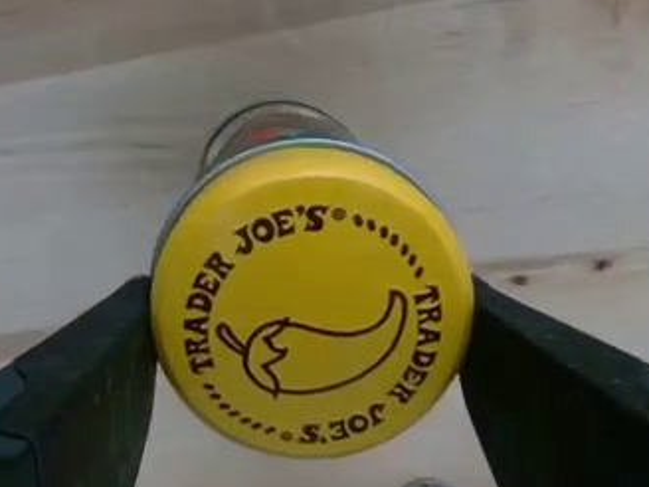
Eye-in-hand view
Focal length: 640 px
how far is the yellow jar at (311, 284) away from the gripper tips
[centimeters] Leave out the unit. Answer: 1.8
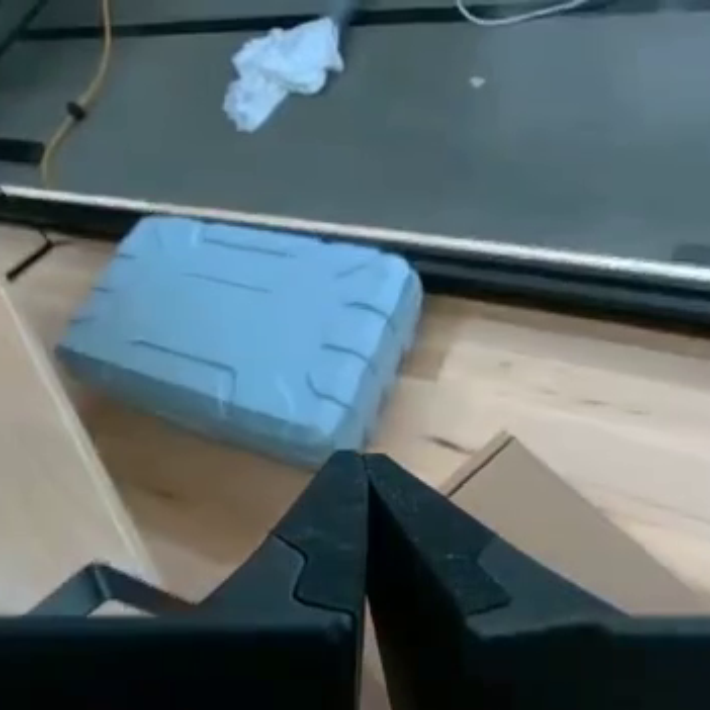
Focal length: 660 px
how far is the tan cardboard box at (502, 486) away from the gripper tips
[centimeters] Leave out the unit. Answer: 17.0
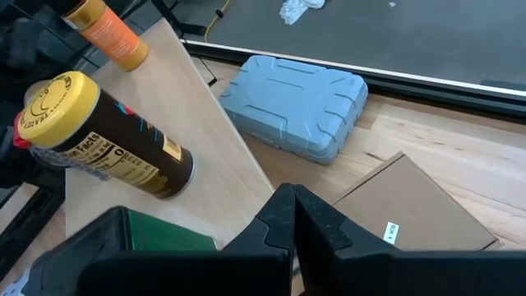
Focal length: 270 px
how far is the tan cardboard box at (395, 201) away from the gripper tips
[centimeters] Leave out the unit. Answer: 17.5
